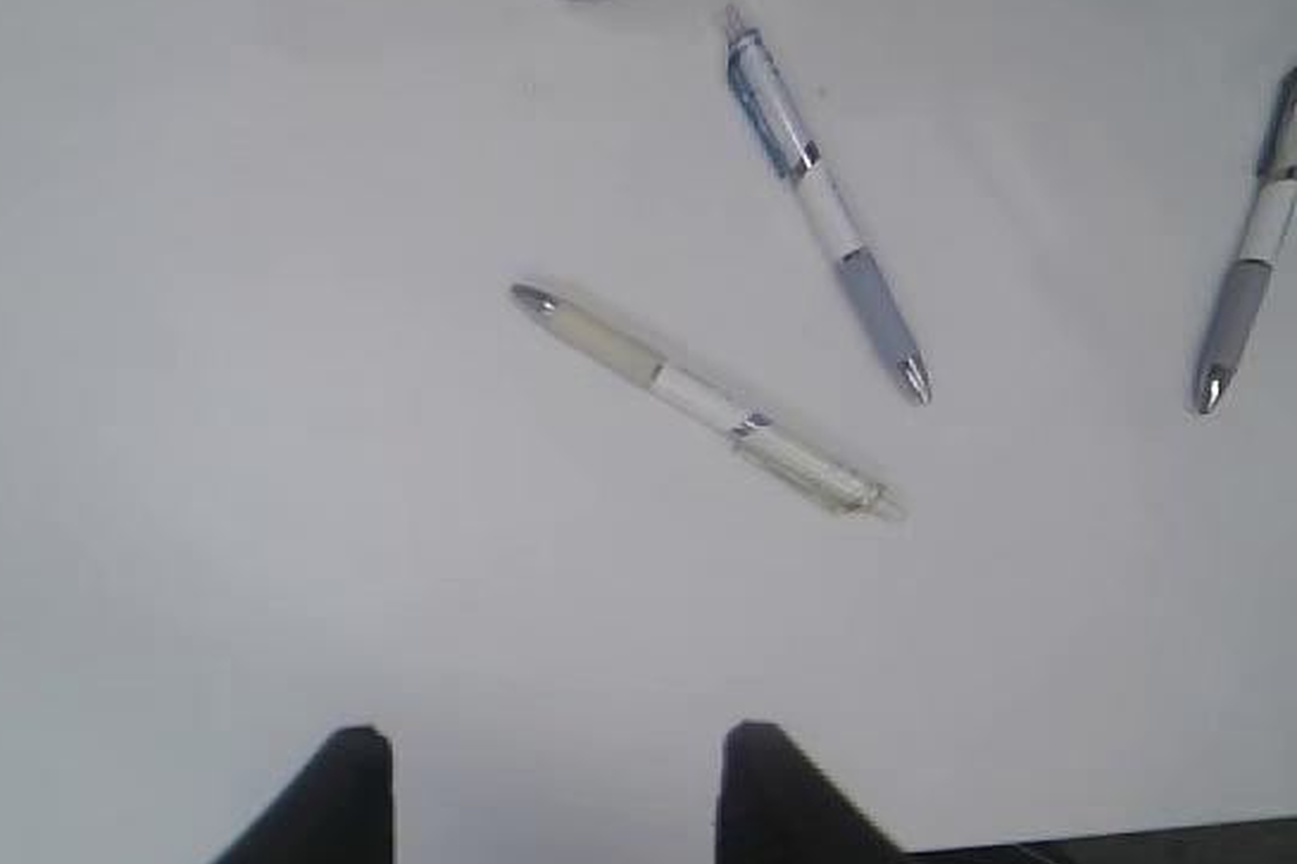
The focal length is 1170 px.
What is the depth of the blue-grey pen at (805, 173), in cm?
39.4
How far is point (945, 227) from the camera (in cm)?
40.0
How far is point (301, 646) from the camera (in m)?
0.366
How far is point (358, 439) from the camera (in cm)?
37.4
